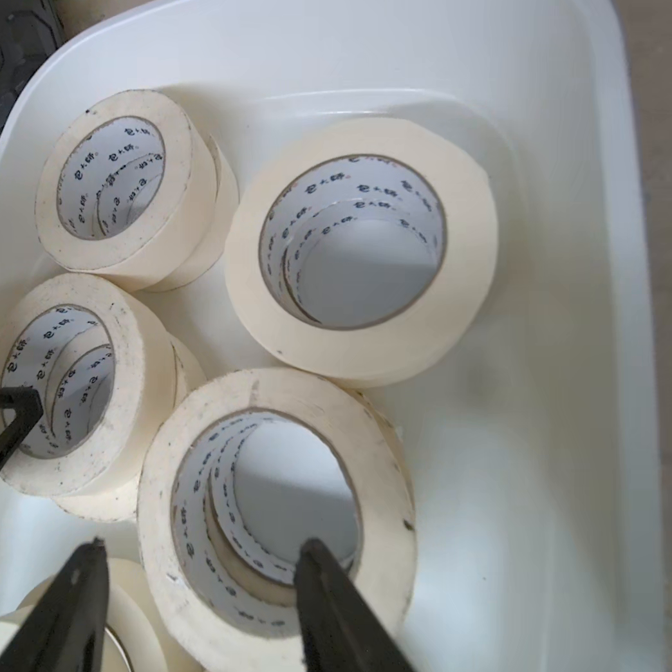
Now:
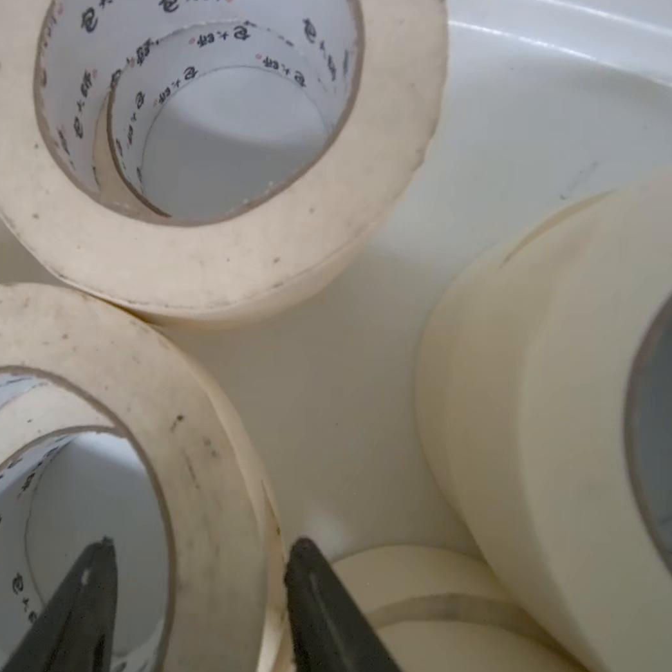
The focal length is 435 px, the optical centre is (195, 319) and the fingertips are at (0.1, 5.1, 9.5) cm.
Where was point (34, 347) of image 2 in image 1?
[62, 296]
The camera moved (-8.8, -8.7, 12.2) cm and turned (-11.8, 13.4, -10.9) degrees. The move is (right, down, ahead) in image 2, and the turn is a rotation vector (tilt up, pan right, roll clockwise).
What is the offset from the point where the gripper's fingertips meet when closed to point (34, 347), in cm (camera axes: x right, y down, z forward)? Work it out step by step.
Same point in image 1: (62, 296)
Lens distortion: small
Without the rotation = (62, 296) rotated by (11.8, -13.4, 10.9) degrees = (-51, 156)
Disparity in y = 156 − 347 = -191 px
Pixels from centre = 156 − 319 = -163 px
Depth = (focal length × move down − pixels from centre × move ahead) / disparity = (435 × (-8.7) − (-163) × 12.2) / (-191) = (-3784.5 − (-1988.6)) / (-191) = -1795.9 / (-191) = 9.4 cm
Right of the camera = (x − centre x) × depth / focal length = (34 − 195) × 9.4 / 435 = -3.5 cm
Down from the camera = (y − centre y) × depth / focal length = (347 − 319) × 9.4 / 435 = 0.6 cm
From the fingertips = (right, down, depth) − fingertips = (-3.5, 0.6, 9.4) − (0.1, 5.1, 9.5) = (-3.6, -4.5, -0.1) cm
Between the fingers? no
